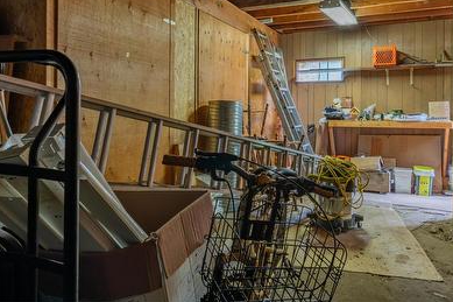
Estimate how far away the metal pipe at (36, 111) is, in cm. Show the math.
Opposite edges: (39, 94), (32, 128)
Real size ≈ 18.2 cm
Apparent size = √((39 - 32)² + (128 - 94)²) = 35 px
Focal length ≈ 350 px
Distance from the camera = focal length · real size / apparent size = 350 · 18.2 / 35 = 182.0 cm
